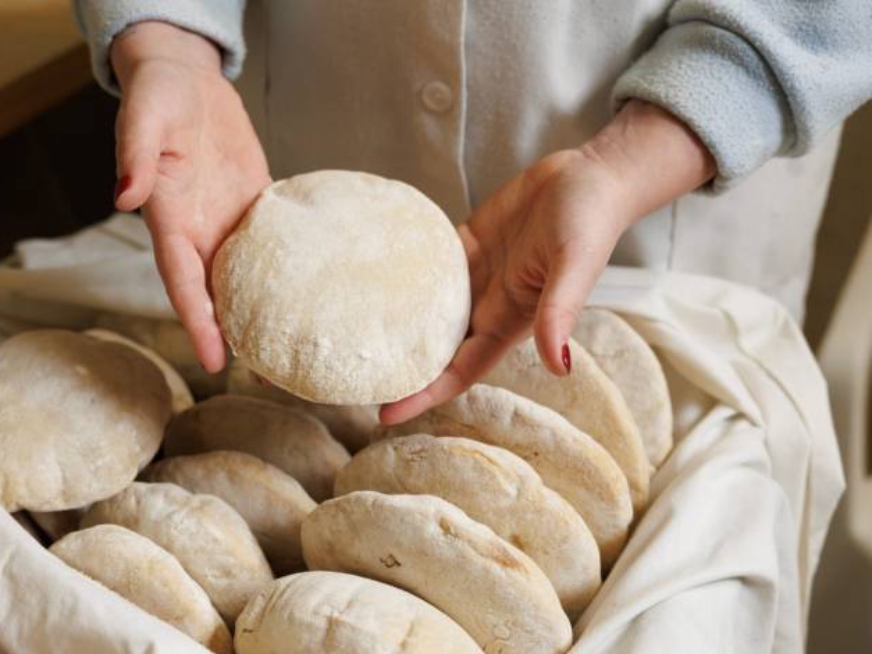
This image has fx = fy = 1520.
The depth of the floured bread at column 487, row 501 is 75 centimeters.
